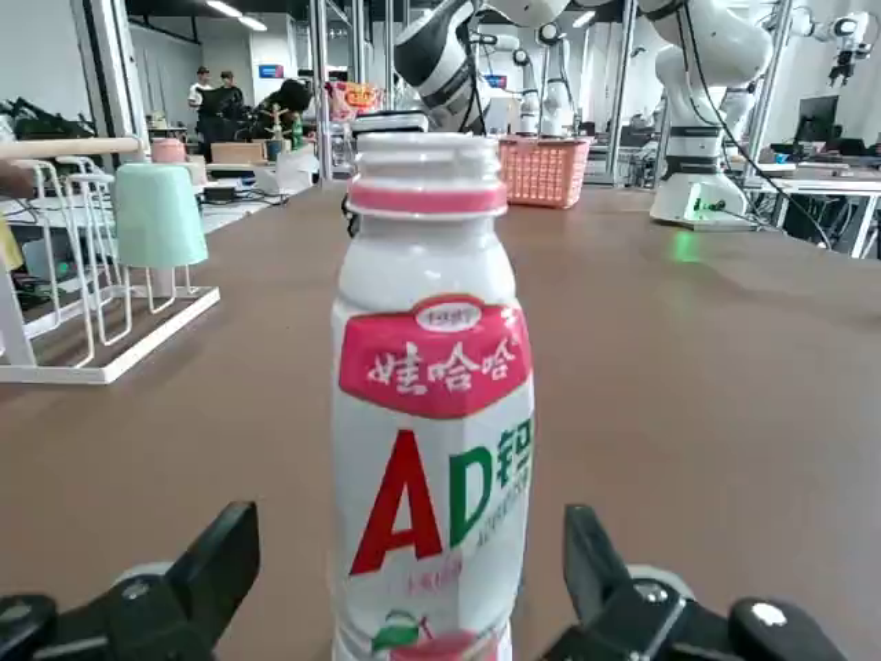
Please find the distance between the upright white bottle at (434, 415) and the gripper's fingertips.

0.041 meters

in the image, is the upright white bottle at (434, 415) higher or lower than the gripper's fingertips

higher

